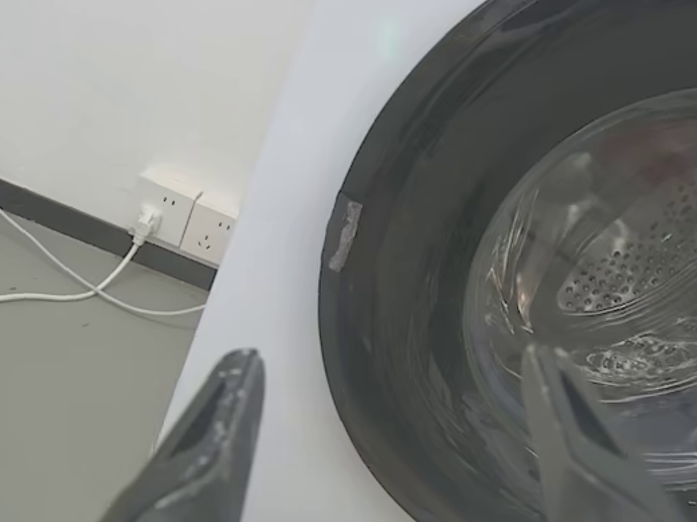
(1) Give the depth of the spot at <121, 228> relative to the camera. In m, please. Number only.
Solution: 1.190
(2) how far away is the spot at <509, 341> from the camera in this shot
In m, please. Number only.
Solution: 0.496
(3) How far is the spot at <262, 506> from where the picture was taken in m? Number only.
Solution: 0.570
